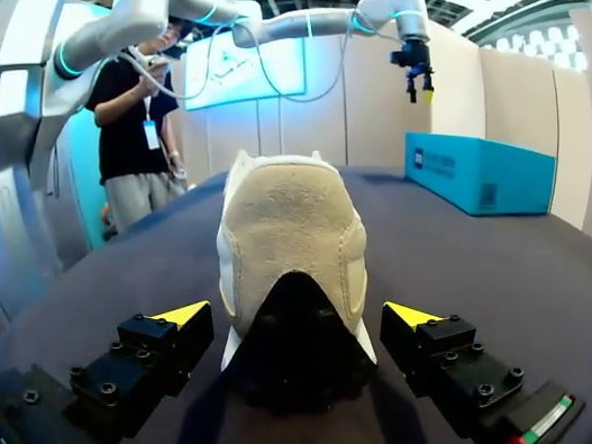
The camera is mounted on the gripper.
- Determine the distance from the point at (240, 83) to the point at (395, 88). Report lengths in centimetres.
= 119
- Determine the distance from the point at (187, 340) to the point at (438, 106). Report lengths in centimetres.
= 187
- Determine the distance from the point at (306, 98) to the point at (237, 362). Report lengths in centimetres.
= 203
